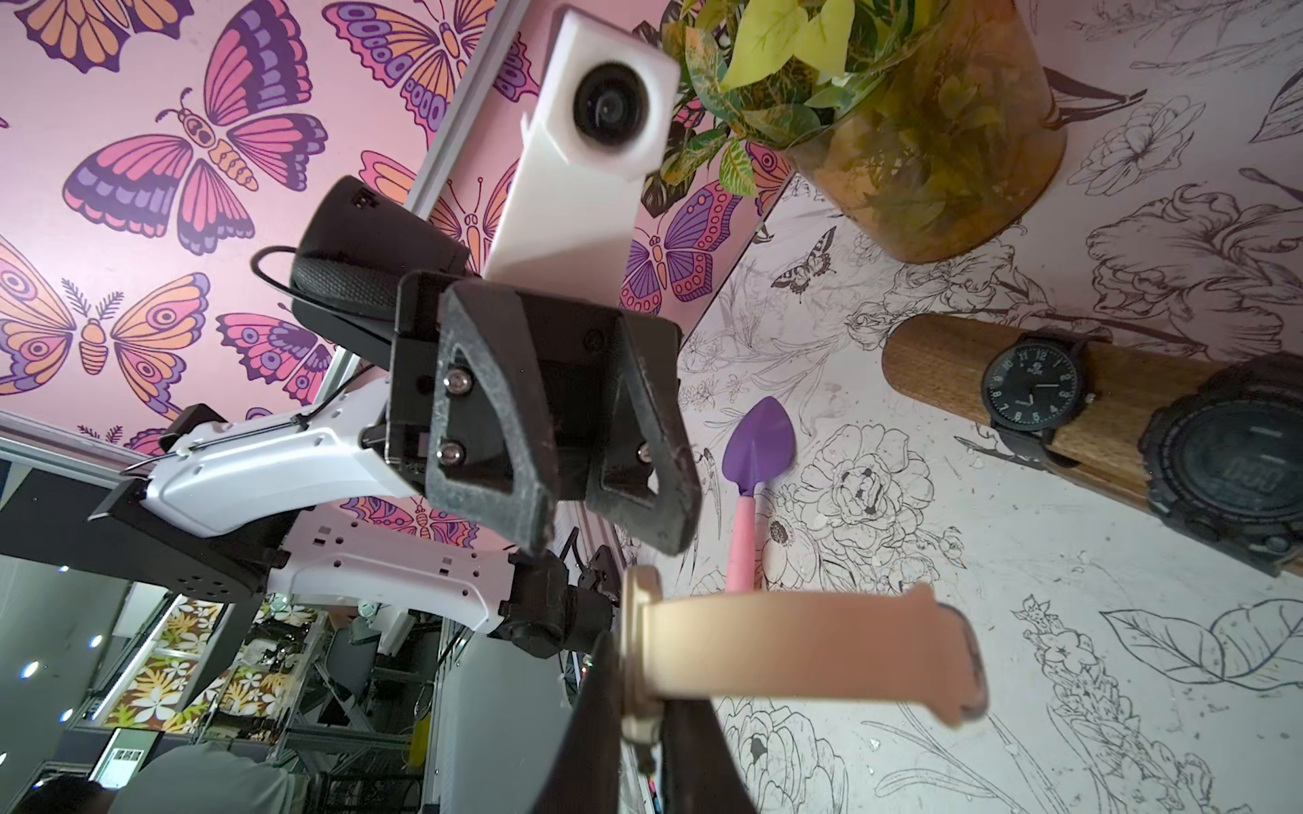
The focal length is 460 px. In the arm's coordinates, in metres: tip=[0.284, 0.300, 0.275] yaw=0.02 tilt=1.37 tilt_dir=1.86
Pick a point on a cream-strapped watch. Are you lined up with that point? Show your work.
Cream-strapped watch: pixel (797, 652)
Spot straight below the gripper: (1092, 786)
Gap right in the image ~ 0.037 m, after correcting for the viewing angle (in raw pixels, the point is left of the landing spot)
Gap up in the image ~ -0.008 m, after correcting for the viewing angle (in raw pixels, the point is above the landing spot)
Image right, in the arm's axes = (cos(yaw), sin(yaw)) = (cos(0.02), sin(0.02)) = (1.000, 0.020)
Image up, in the arm's axes = (-sin(yaw), cos(yaw)) = (-0.020, 1.000)
Move = gap right * image right + gap up * image up = 0.037 * (1.000, 0.020) + (-0.008) * (-0.020, 1.000) = (0.037, -0.007) m
New position = tip + move = (0.284, 0.300) + (0.037, -0.007) = (0.321, 0.293) m
Length of the move = sqrt(0.037**2 + (-0.007)**2) = 0.038 m
Lined up (within 0.02 m)? 0.038 >= 0.02, so no
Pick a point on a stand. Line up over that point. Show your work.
Stand: pixel (938, 381)
Spot straight below the gripper: (1092, 786)
Gap right in the image ~ 0.044 m, after correcting for the viewing angle (in raw pixels, the point is left of the landing spot)
Gap up in the image ~ 0.161 m
Image right, in the arm's axes = (cos(yaw), sin(yaw)) = (cos(0.02), sin(0.02)) = (1.000, 0.020)
Image up, in the arm's axes = (-sin(yaw), cos(yaw)) = (-0.020, 1.000)
Move = gap right * image right + gap up * image up = 0.044 * (1.000, 0.020) + 0.161 * (-0.020, 1.000) = (0.041, 0.162) m
New position = tip + move = (0.284, 0.300) + (0.041, 0.162) = (0.325, 0.462) m
Length of the move = sqrt(0.041**2 + 0.162**2) = 0.167 m
Already lined up (within 0.02 m)? 0.167 >= 0.02, so no
